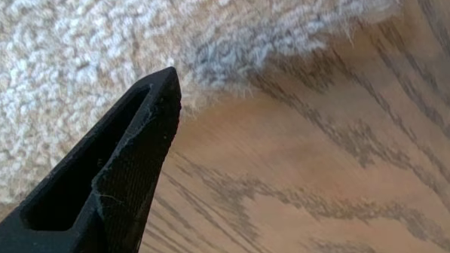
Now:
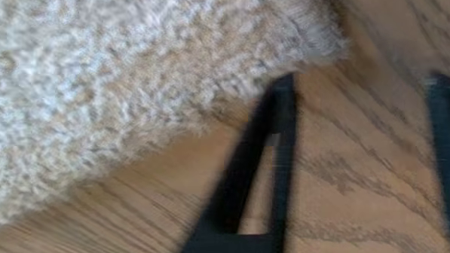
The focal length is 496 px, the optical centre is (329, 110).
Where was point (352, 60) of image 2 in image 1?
[400, 18]
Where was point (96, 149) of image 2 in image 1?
hidden
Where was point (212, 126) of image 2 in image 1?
[253, 89]
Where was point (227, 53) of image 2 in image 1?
[287, 5]
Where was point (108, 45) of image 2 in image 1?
out of view
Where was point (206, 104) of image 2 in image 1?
[258, 62]
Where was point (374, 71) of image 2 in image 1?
[415, 33]
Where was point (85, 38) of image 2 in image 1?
out of view
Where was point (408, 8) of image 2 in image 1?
out of view
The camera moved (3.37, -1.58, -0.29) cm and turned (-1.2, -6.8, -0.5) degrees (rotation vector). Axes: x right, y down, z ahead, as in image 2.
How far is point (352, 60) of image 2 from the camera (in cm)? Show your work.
Same point in image 1: (400, 18)
Lens distortion: small
Corrected for the turn = (400, 18) rotated by (1.2, 6.8, 0.5) degrees = (463, 6)
Disparity in x = 463 - 352 = 111 px
Pixels from centre = 463 - 329 = 134 px
Depth = (focal length * move right - pixels from centre * move ahead) / disparity = (496 * 3.37 - 134 * (-0.29)) / 111 = (1671.52 - (-38.86)) / 111 = 1710.38 / 111 = 15.4 cm
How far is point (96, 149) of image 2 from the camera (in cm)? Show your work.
Same point in image 1: hidden, so can't triangulate
Depth by eye ~ 16.4 cm
